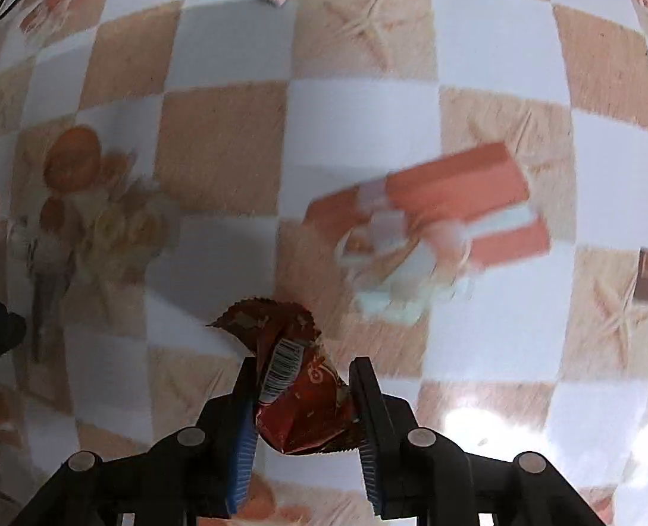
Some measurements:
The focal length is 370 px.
Q1. What's the 3D distance point 604,323 to point 71,117? Report lengths in inches. Number only.
A1. 13.6

Q2. What's the 3D distance point 236,100 to point 267,287? Report lengths in inches. Number only.
A2. 3.8

Q3. What's the 3D distance point 83,363 to point 167,142? Report lengths in inches. Number only.
A3. 5.8

Q4. In this picture, how far from the camera is point 604,323? Report lengths in inches. Number only.
A4. 6.0

Q5. What distance separates point 83,363 from the camera? Report lengths in inches. Number only.
A5. 7.5

Q6. Distance of point 267,287 from the lens? Report lengths in inches. Number only.
A6. 6.8

Q7. Find the depth of point 312,128. Report lengths in inches. Number only.
A7. 6.6

